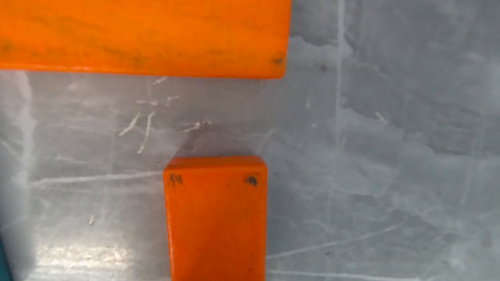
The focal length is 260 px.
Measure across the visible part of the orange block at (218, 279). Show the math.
True size ≈ 2.8 cm
Opposite edges: (172, 279), (264, 279)
Size in pixels = 264 - 172 = 92 px
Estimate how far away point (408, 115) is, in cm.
8.8
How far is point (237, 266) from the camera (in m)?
0.076
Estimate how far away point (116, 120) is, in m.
0.079
